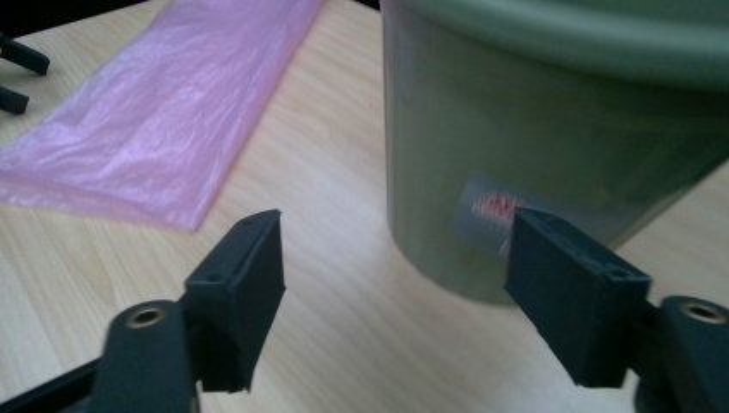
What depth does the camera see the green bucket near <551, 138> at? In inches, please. The depth is 5.4 inches.
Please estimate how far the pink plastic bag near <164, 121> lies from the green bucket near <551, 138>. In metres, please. Approximately 0.375 metres.
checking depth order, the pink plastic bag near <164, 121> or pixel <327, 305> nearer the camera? Pixel <327, 305> is the nearer one.
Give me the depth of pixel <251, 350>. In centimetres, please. 7.4 centimetres.
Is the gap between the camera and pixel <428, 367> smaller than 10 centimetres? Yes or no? No.
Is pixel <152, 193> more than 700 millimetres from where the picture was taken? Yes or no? No.
